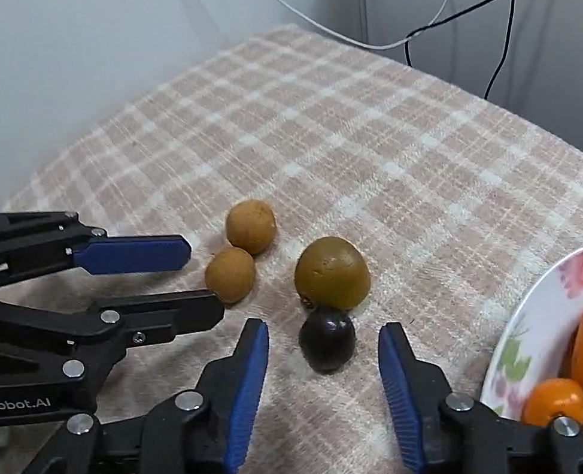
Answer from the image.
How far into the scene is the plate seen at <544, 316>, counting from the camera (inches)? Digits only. 4.6
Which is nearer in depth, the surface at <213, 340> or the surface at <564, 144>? surface at <213, 340>
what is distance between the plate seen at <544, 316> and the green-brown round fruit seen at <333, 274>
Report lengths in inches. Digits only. 3.5
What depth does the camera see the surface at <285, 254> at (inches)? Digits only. 7.6
